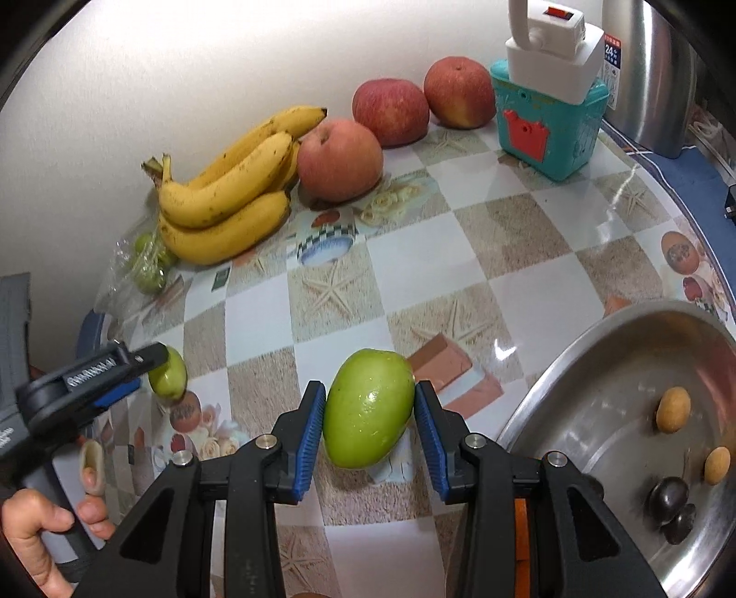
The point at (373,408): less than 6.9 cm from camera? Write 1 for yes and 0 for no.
0
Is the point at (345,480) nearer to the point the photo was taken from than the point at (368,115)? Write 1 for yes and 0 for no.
1
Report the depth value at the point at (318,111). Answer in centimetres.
21.6 cm
